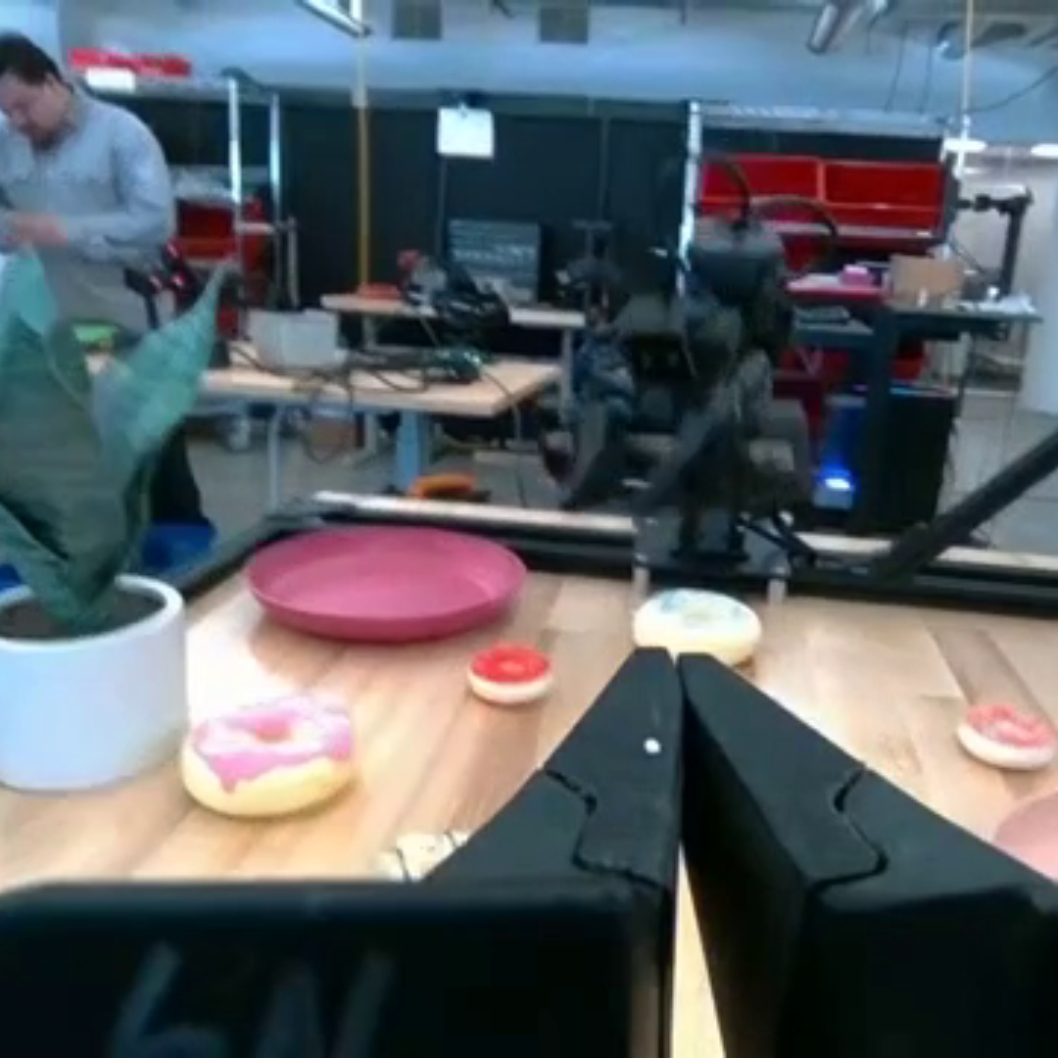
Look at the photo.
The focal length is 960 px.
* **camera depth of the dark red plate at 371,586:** 70 centimeters
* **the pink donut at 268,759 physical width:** 8 centimeters
